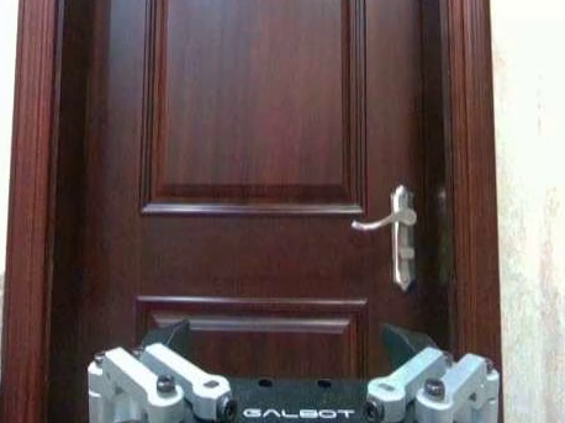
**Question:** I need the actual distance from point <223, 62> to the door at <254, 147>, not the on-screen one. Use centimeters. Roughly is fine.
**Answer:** 14

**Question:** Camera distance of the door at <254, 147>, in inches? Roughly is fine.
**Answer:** 30

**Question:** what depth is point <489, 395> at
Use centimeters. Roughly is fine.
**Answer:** 15

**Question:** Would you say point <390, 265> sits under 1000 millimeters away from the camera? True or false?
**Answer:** true

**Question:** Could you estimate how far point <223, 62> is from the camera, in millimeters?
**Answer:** 773

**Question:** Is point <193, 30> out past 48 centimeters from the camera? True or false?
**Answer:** true

